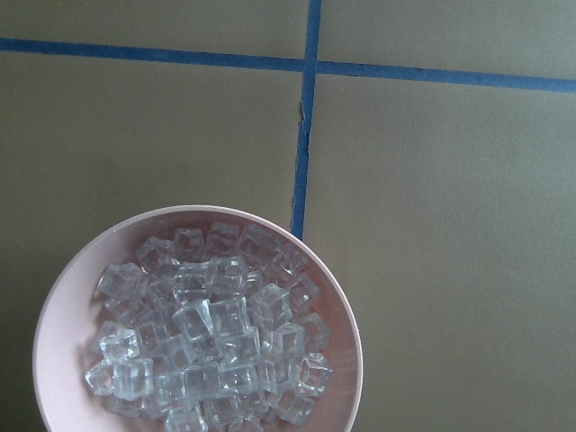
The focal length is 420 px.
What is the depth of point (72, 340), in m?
0.285
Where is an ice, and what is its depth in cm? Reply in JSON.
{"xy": [310, 373], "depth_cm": 29.4}
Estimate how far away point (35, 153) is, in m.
0.345
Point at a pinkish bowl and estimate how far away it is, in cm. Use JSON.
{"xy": [70, 317], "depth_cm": 27.8}
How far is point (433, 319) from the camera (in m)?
0.353
